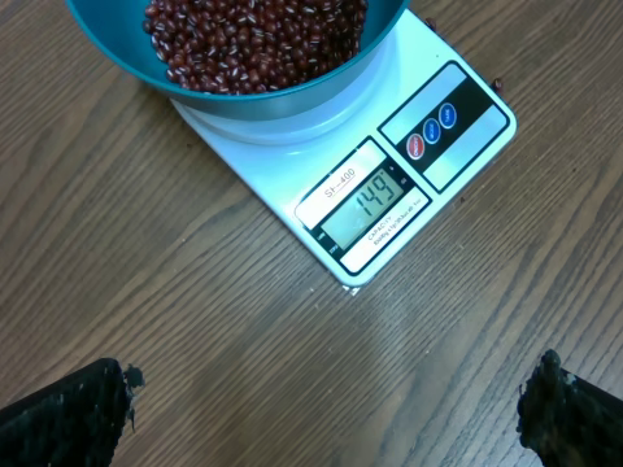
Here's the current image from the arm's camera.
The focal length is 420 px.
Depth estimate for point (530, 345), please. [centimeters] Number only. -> 25.1
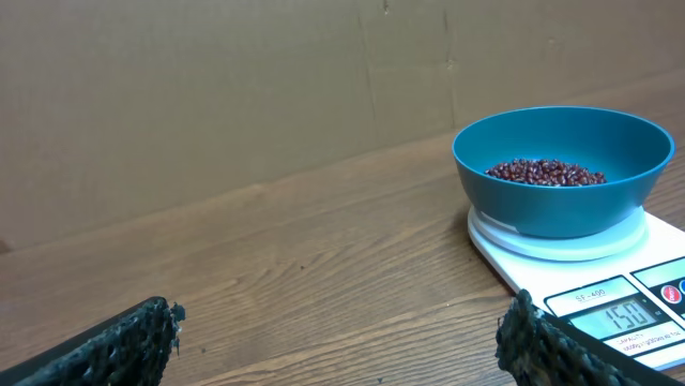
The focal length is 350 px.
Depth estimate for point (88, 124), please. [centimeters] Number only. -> 52.7
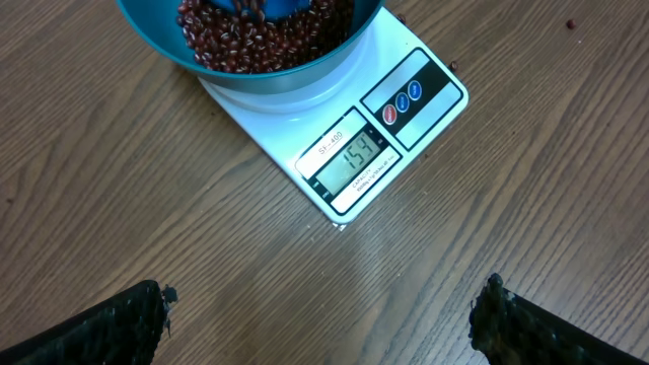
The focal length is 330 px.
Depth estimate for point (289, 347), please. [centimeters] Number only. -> 24.9
